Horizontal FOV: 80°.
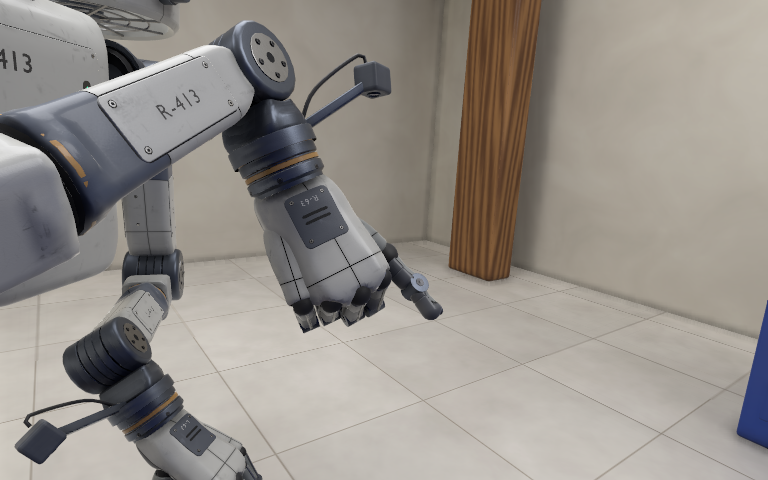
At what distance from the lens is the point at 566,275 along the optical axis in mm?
2345

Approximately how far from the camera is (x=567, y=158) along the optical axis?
229.3 cm

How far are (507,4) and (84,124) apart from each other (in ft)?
7.233

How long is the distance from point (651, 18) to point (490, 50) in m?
0.669

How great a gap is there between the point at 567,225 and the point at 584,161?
0.327m

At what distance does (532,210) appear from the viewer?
2.483 metres

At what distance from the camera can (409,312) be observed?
5.855ft

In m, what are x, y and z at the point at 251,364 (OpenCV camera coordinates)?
(-0.378, 0.355, 1.301)

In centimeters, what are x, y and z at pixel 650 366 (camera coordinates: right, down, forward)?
(84.0, 39.9, 143.7)

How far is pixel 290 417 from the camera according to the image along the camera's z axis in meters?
1.062

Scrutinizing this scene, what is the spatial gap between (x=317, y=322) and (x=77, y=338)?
4.580 feet

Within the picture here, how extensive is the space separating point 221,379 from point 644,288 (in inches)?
70.97

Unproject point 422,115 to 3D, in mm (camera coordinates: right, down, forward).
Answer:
(252, -813, 2979)

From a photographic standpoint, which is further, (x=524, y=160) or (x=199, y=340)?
(x=524, y=160)

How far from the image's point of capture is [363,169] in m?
2.794

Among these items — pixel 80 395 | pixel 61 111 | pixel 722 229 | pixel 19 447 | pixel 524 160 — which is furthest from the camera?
pixel 524 160

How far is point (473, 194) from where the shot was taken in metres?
2.287

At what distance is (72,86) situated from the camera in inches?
18.15

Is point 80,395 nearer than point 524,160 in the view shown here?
Yes

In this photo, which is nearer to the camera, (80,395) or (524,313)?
(80,395)

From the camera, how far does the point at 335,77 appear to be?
256.5 centimetres

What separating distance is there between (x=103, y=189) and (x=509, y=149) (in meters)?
2.112

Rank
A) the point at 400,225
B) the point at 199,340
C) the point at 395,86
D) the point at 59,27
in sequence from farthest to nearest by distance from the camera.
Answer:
the point at 400,225, the point at 395,86, the point at 199,340, the point at 59,27
